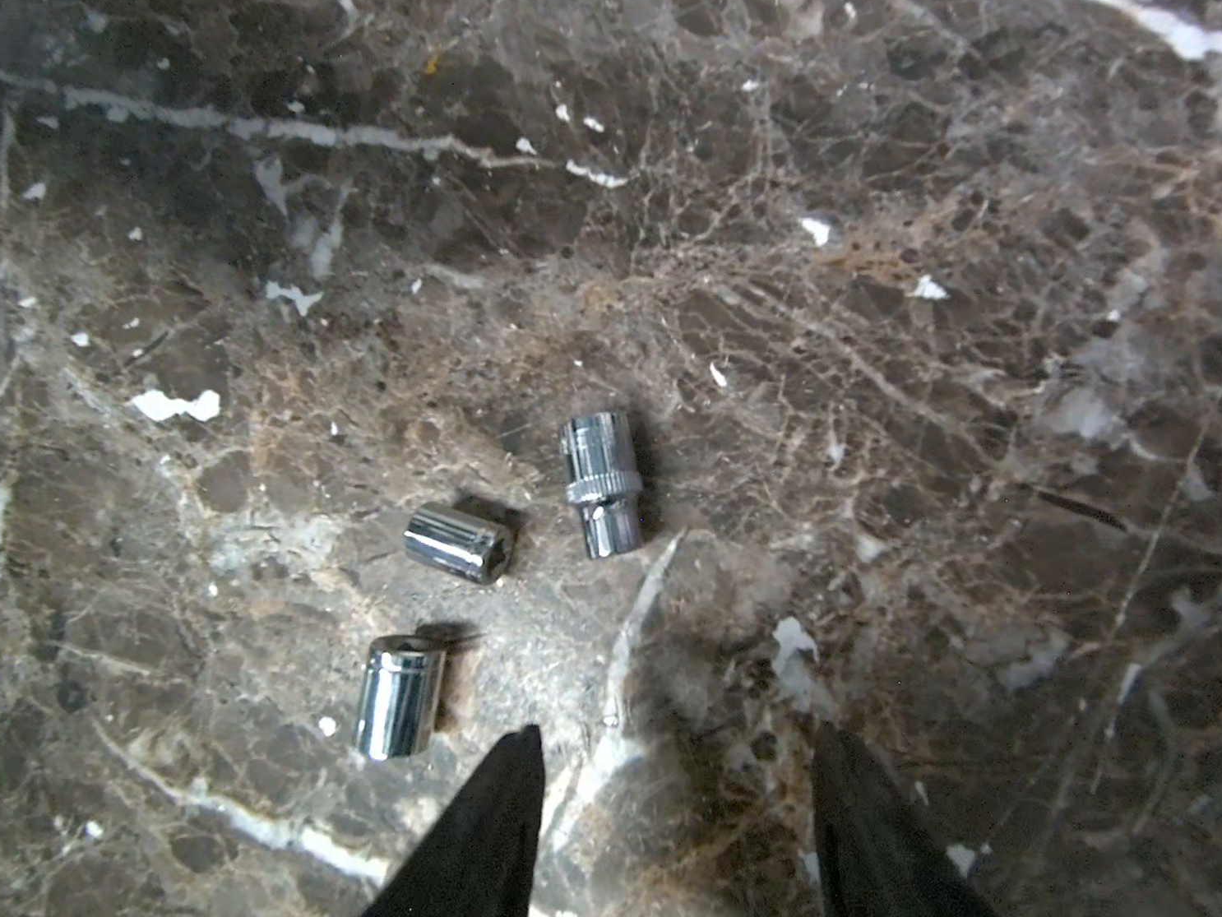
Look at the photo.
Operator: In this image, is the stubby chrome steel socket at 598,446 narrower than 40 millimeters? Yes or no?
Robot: Yes.
